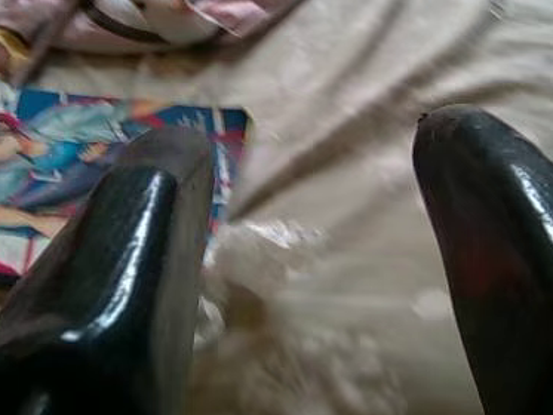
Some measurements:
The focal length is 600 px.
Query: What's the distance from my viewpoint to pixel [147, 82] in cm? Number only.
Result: 47.3
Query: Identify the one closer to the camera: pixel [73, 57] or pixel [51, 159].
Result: pixel [51, 159]
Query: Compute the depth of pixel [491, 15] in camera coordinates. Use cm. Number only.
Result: 51.7
